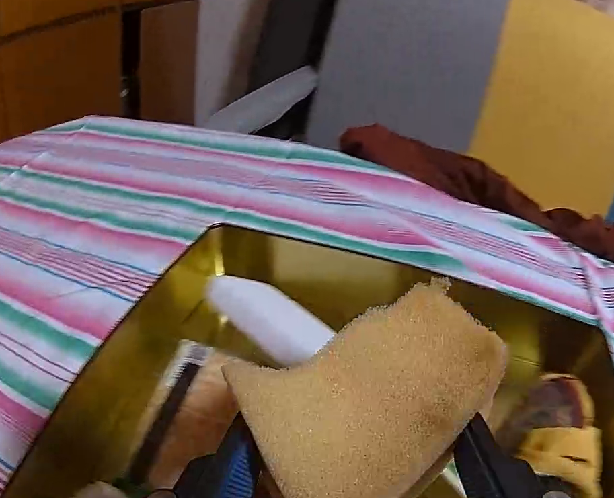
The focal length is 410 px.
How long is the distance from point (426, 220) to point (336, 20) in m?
0.698

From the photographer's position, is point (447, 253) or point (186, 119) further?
point (186, 119)

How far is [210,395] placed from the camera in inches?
7.86

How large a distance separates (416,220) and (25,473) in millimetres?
366

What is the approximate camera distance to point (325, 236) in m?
0.357

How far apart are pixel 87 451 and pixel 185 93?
1302mm

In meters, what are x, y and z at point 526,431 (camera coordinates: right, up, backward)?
(0.109, -0.090, -0.170)

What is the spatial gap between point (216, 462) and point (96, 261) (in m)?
0.282

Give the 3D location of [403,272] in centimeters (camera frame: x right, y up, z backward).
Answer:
(6.0, -1.4, -25.1)

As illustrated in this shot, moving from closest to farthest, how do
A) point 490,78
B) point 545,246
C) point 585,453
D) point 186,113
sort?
point 585,453, point 545,246, point 490,78, point 186,113

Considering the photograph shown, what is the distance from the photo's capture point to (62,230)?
0.345 metres

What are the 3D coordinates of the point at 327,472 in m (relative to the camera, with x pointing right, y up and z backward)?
(0.004, -0.047, -0.079)

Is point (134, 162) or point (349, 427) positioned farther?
point (134, 162)

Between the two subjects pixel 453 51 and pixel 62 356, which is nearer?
pixel 62 356

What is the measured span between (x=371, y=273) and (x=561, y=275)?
220 millimetres

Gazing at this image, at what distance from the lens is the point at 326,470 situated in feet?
0.259

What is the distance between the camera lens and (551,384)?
178 mm

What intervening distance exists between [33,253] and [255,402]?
1.065 ft

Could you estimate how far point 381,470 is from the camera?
7.6cm

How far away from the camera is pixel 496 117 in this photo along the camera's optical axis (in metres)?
0.816

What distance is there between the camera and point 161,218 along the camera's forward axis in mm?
364

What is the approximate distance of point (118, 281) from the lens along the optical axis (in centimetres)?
29.6

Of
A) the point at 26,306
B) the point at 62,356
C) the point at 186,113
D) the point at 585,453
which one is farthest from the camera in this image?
the point at 186,113
